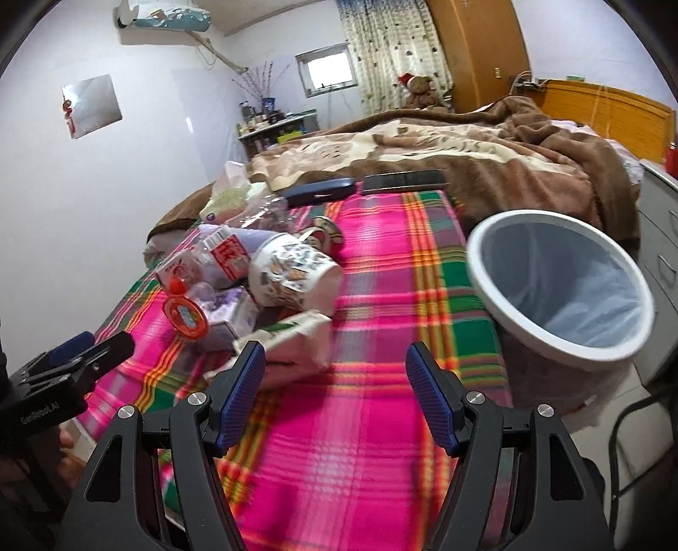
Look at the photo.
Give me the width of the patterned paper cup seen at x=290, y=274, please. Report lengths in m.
0.062
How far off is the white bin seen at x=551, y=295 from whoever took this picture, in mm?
285
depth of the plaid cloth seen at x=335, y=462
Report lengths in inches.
5.2
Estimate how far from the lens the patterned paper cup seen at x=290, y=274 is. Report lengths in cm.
21.7
